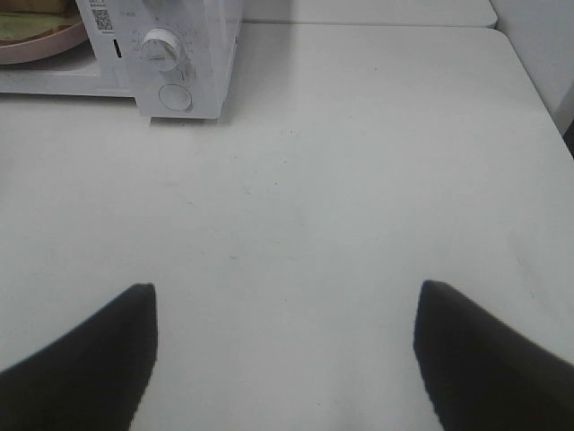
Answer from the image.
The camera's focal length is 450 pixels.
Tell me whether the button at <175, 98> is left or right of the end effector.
Left

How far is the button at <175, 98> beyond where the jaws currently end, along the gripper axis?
Roughly 0.406 m

